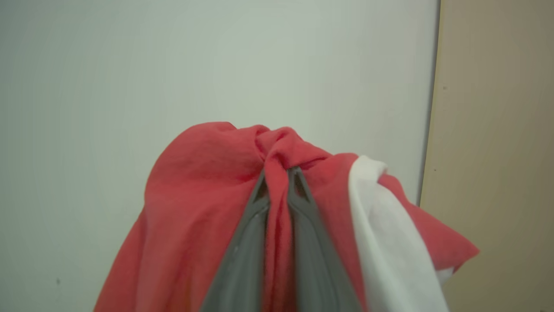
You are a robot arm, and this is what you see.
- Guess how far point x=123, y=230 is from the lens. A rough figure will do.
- 36 centimeters.
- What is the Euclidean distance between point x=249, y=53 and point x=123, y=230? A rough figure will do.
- 41 centimeters.
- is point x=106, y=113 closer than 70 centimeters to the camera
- Yes.
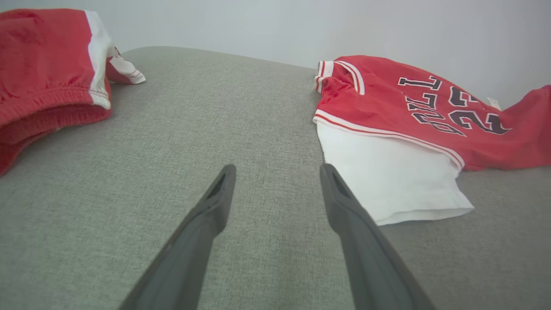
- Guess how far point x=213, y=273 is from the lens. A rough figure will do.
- 14 centimeters.
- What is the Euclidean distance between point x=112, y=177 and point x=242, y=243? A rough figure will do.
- 12 centimeters.
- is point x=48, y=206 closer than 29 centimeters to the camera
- Yes.
